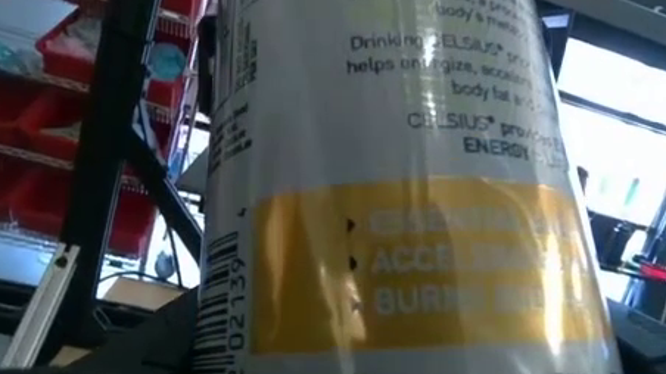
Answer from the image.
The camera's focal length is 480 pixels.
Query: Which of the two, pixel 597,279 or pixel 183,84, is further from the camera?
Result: Pixel 183,84, it's more distant.
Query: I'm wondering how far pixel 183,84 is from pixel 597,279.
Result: roughly 7 feet
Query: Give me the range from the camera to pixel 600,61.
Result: I'd say 10 feet.
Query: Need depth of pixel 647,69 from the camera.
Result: Estimated at 10 feet.
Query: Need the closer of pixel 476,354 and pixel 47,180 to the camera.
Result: Pixel 476,354 is in front.
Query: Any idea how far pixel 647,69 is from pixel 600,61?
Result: I'd say 1 foot.
